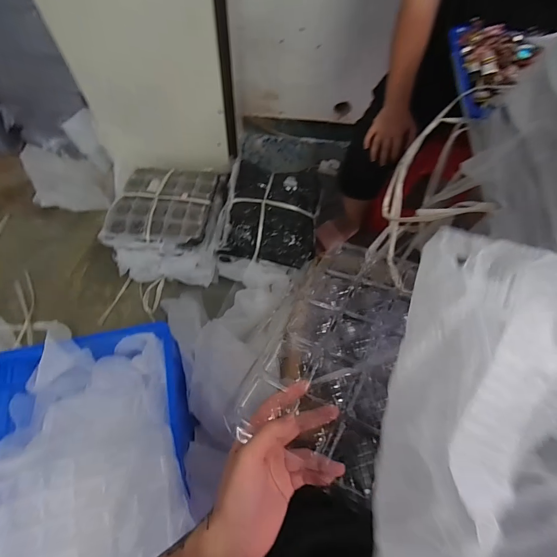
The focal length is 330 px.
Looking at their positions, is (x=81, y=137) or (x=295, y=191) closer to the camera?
(x=295, y=191)

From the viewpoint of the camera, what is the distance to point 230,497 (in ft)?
0.882

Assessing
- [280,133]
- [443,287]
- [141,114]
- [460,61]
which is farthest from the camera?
[280,133]

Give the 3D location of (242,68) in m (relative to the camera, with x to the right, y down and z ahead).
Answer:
(-0.128, -0.757, 1.182)

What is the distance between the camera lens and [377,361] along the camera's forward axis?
35.3 centimetres

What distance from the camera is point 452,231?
359mm

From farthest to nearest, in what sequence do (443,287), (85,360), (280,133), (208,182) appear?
(280,133) → (208,182) → (85,360) → (443,287)

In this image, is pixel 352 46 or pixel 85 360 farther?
pixel 352 46

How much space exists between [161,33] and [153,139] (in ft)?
0.946

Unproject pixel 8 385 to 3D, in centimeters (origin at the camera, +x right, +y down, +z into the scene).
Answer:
(-62.9, 25.0, 76.3)

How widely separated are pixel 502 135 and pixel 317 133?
1055 millimetres

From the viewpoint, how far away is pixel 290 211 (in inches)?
40.62

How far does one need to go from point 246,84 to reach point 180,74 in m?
0.379

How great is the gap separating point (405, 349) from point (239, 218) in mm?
806

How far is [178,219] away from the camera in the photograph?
100.9 cm

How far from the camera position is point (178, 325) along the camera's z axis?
1.041 metres

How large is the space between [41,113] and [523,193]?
1504 mm

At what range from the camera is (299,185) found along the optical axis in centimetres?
108.6

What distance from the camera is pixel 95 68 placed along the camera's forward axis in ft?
2.812

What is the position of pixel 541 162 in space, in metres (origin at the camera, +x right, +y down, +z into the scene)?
(0.317, -0.140, 0.396)

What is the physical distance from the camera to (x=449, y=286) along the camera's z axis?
312mm

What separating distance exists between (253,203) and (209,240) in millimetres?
183

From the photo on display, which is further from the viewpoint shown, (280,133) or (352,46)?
(280,133)
